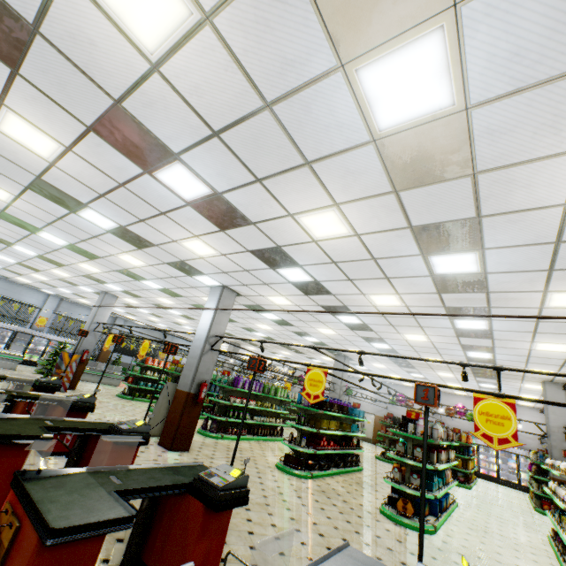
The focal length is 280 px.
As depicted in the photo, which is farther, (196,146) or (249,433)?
(249,433)

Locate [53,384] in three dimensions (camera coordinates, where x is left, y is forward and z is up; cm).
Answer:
(587, 724, -259)

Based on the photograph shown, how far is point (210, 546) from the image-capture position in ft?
9.97

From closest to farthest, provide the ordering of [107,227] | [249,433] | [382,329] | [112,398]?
1. [107,227]
2. [382,329]
3. [249,433]
4. [112,398]

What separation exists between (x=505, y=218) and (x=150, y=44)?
186 inches

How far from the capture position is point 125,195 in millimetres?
5594

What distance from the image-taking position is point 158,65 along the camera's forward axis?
298 cm

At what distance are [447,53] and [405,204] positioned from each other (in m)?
1.93

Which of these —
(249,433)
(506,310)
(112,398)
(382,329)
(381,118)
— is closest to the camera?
(381,118)

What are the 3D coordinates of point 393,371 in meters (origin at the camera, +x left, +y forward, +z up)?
(-7.15, 18.23, -5.73)

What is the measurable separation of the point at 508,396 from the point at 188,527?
194 inches

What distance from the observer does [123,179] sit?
5.07m

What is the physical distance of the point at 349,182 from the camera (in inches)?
154

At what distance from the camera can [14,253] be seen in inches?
471

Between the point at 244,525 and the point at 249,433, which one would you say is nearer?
the point at 244,525

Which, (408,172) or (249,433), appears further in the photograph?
(249,433)

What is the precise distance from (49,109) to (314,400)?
22.4ft

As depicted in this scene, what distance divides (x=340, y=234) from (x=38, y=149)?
5.39m

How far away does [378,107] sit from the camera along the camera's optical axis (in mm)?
2869

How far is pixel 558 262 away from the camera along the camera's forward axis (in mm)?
4469

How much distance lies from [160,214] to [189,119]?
113 inches

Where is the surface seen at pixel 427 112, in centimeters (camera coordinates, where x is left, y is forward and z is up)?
(-144, 281, 169)

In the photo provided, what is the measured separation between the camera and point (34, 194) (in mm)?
6414
